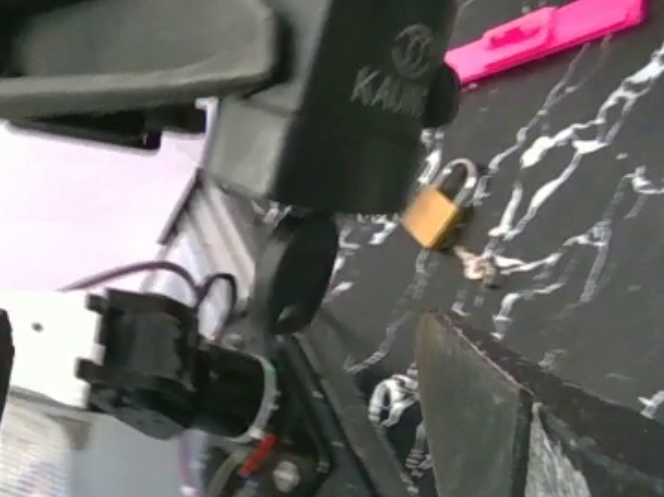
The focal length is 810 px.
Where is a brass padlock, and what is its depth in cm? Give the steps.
Position in the image: (433, 217)
Endpoints: (416, 240), (473, 164)
Size in pixels = √((473 − 416)² + (240 − 164)²) = 95 px
Actual size ≈ 5.8 cm
Distance from the camera = focal length × actual size / size in pixels = 810 × 5.8 / 95 = 49.5 cm
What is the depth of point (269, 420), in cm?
56.8
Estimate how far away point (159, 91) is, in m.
0.152
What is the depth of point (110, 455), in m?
0.826
